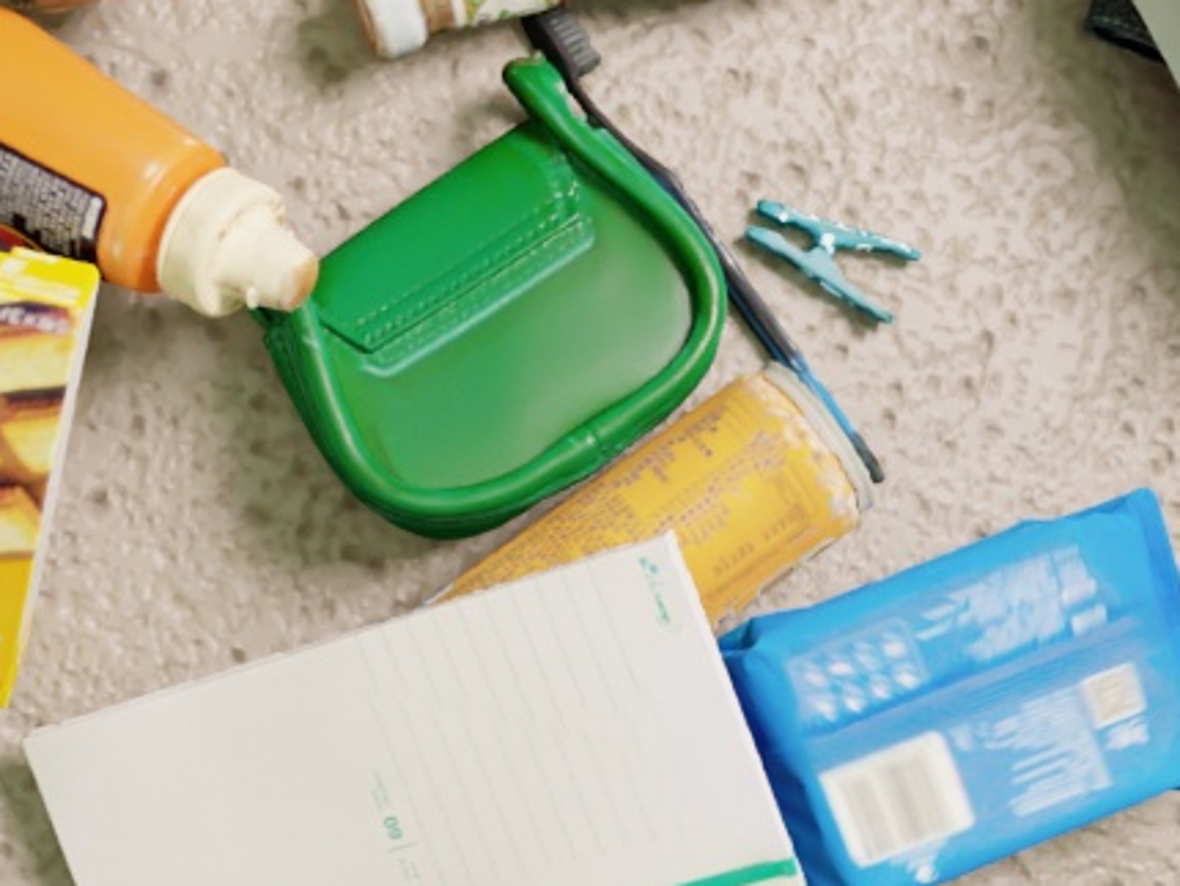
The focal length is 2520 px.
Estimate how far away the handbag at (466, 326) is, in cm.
75.3
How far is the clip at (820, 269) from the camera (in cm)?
79.1
